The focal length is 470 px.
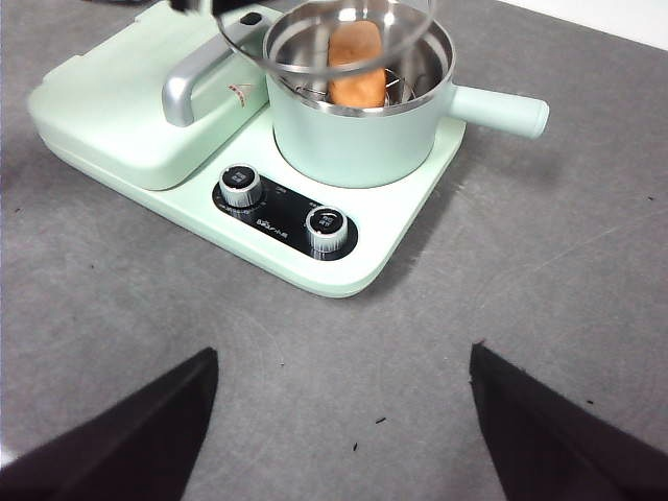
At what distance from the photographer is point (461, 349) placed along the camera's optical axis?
1.274ft

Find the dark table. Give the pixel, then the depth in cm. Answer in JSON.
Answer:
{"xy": [543, 262], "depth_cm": 43.7}

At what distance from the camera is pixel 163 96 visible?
0.384 m

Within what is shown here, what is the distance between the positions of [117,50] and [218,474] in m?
0.392

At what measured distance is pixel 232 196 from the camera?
38.3 cm

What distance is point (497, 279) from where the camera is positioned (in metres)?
0.427

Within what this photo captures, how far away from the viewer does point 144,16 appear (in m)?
0.497

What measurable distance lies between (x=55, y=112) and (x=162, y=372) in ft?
0.790

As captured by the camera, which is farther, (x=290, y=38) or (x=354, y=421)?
(x=290, y=38)

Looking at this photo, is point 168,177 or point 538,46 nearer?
point 168,177

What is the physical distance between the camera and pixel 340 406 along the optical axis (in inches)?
14.17

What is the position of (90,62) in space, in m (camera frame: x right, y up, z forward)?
(-0.236, 0.175, 0.443)

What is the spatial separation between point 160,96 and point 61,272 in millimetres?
179

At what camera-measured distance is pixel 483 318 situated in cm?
40.4

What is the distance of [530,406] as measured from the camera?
89mm

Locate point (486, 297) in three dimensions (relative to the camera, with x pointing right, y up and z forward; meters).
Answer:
(0.127, -0.043, 0.415)

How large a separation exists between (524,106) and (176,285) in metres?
0.327

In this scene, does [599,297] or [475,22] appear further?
[475,22]
